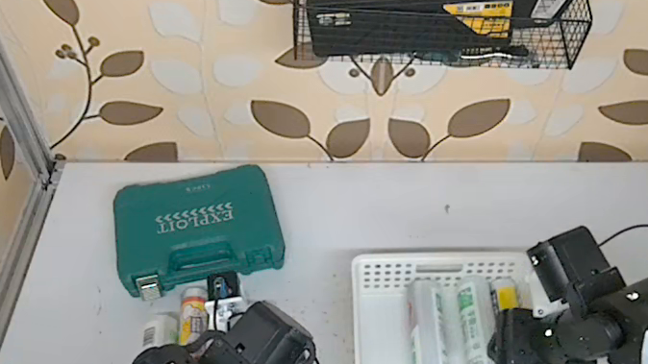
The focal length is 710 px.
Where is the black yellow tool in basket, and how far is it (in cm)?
(484, 12), 82.9 cm
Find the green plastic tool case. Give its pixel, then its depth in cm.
(155, 223), 108.4 cm
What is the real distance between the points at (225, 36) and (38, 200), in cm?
47.0
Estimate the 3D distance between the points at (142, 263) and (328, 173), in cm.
36.6
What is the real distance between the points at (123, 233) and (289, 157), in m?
0.33
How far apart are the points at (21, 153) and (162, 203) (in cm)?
29.5
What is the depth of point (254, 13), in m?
1.03
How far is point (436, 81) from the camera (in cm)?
113.4
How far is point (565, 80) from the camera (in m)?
1.13
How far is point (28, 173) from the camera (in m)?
1.25
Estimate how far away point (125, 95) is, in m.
1.15
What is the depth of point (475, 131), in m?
1.21
